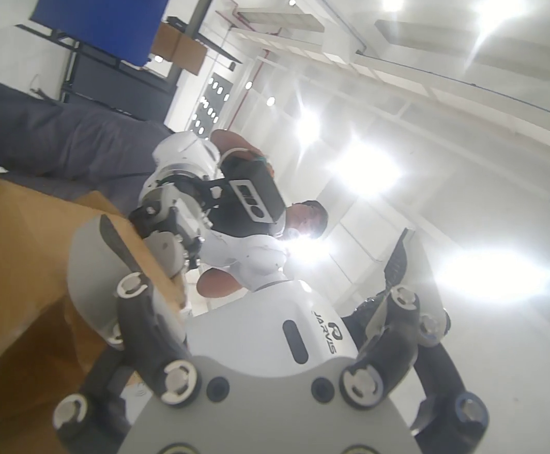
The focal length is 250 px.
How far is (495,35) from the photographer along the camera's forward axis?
3.186 metres

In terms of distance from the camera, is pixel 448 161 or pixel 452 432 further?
pixel 448 161

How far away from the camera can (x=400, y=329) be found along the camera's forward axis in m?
0.075

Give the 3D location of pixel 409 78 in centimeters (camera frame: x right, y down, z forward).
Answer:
(230.6, -254.9, 406.7)

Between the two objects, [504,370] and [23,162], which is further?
[504,370]

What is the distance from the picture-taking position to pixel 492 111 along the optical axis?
11.400 feet

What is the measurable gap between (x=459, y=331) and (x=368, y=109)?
395.8cm

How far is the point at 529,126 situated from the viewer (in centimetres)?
318.9

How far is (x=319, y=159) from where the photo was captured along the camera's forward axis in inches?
207.77

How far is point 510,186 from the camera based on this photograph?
3.291 m

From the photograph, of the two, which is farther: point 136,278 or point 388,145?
point 388,145

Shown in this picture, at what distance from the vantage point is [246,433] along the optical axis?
0.055 meters

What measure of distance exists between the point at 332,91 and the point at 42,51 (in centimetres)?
474.6

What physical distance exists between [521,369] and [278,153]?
5511 mm

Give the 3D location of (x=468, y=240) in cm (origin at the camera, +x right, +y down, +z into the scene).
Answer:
(282.8, 20.4, 353.8)

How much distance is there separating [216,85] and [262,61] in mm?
1432

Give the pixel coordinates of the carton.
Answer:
[4, 282]

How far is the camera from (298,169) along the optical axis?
5.613 metres
